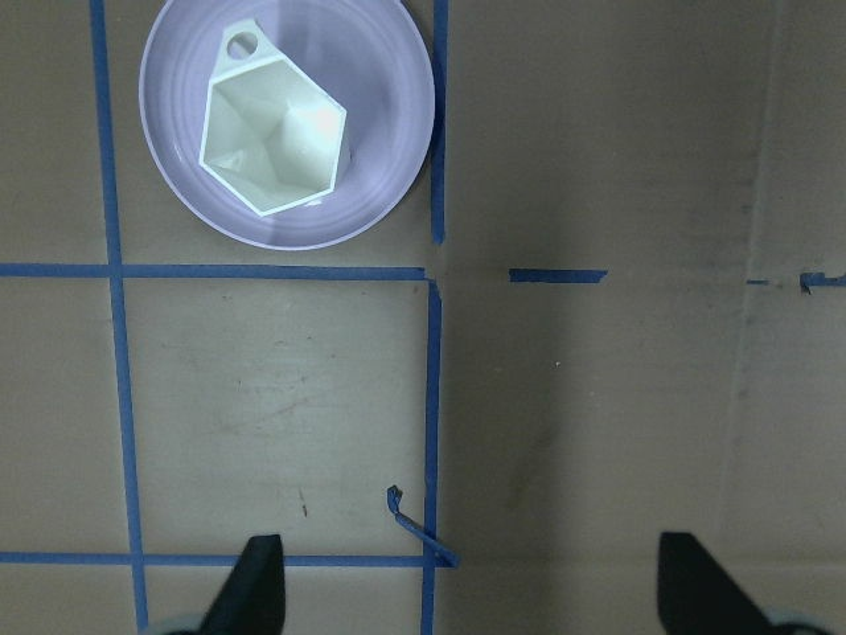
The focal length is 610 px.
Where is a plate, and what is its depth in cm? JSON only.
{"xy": [385, 159], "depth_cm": 43.7}
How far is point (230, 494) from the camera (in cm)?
49.5
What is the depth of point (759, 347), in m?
0.477
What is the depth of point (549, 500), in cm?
50.0
